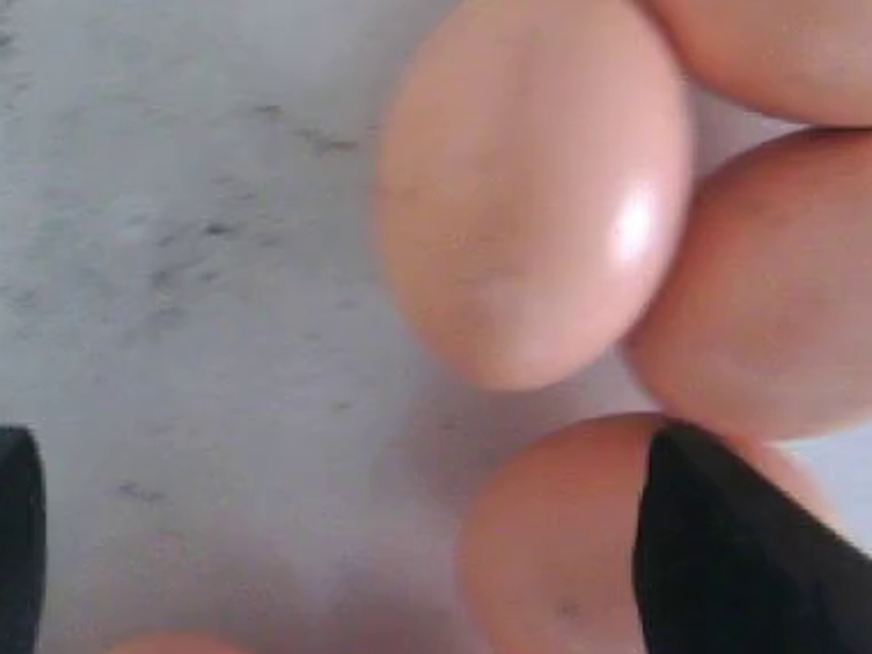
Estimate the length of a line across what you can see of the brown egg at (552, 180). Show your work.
Real size ≈ 4.0 cm
Edges: (377, 180), (691, 180)
Apparent size = 691 - 377 = 314 px
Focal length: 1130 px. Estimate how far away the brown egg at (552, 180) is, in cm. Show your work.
Depth = focal length * real size / apparent size = 1130 * 4.0 / 314 = 14.4 cm
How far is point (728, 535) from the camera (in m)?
0.10
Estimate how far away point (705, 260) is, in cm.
15.2
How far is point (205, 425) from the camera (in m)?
0.18
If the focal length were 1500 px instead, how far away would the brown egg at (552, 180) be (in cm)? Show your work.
Depth = focal length * real size / apparent size = 1500 * 4.0 / 314 = 19.1 cm
